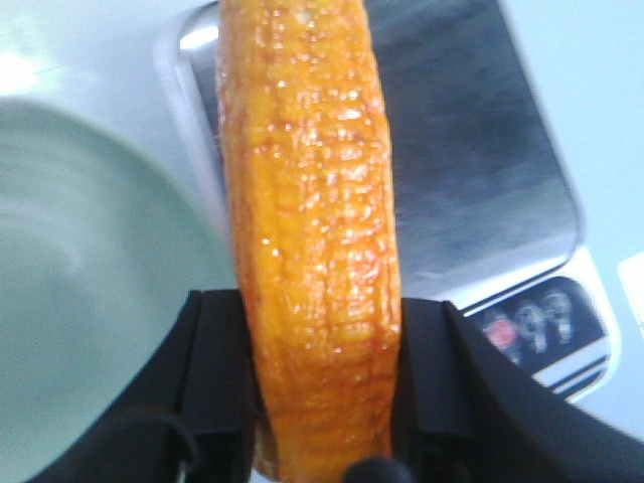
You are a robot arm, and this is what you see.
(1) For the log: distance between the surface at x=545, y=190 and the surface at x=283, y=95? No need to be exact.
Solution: About 15 cm.
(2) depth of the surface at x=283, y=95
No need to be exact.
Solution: The camera is 9 cm from the surface at x=283, y=95.
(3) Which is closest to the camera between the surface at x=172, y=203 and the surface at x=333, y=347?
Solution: The surface at x=333, y=347 is closest.
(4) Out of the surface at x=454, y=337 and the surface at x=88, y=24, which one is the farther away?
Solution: The farther one is the surface at x=88, y=24.
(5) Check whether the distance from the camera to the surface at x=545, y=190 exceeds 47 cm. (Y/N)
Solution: N
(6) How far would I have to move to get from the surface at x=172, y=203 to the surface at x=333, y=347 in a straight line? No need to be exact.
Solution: About 10 cm apart.
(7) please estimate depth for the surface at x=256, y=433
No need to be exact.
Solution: The depth is 10 cm.
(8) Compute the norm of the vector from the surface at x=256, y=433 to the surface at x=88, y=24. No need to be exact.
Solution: I get 18 cm.
